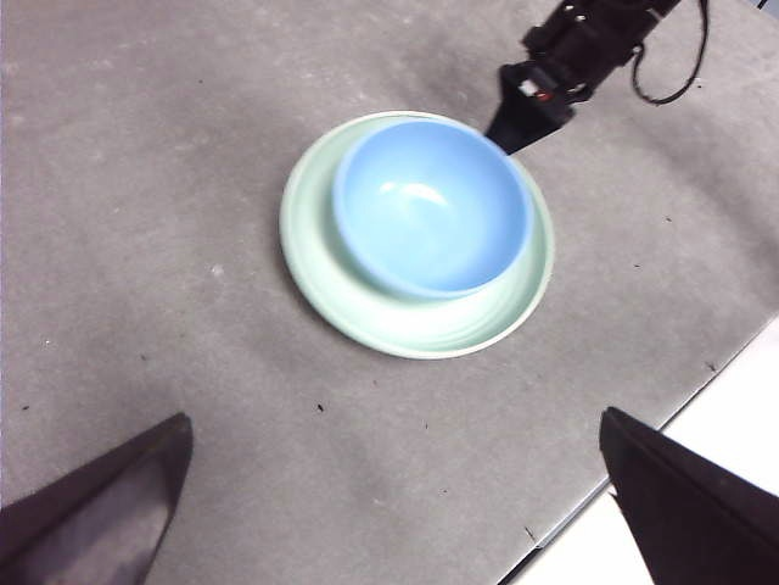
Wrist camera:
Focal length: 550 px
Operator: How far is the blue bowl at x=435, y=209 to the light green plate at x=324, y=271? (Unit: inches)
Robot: 4.7
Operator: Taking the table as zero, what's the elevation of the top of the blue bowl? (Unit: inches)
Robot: 2.9
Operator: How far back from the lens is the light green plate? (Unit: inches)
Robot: 15.9
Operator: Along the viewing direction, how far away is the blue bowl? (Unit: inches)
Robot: 18.4
